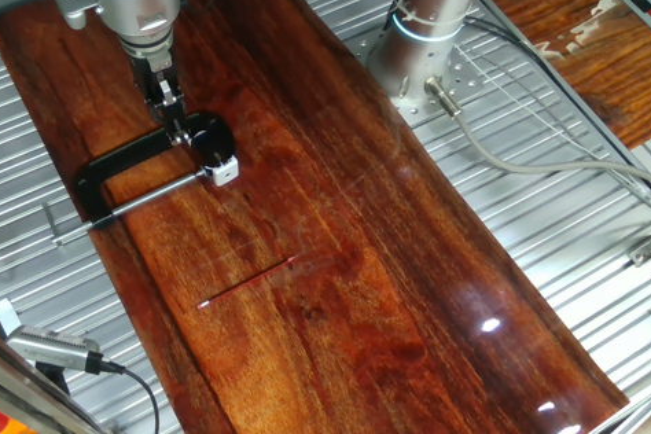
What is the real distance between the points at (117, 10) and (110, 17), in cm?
2.1
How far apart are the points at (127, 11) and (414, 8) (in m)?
0.525
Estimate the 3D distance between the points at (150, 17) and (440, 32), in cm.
54.7
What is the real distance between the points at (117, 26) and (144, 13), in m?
0.043
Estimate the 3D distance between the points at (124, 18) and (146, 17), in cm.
2.5
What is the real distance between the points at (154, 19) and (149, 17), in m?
0.009
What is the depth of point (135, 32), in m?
0.735
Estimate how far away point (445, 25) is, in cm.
104.7
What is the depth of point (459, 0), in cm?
100.1
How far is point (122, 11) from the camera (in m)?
0.706
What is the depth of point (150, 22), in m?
0.727
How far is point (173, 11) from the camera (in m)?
0.744
